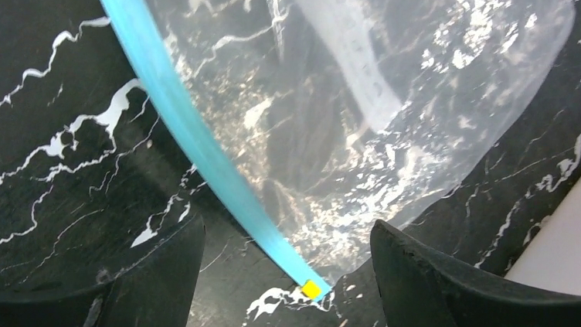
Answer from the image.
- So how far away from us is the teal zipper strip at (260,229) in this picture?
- The depth is 0.193 m.
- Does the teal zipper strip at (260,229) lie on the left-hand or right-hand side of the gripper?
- Left, no doubt.
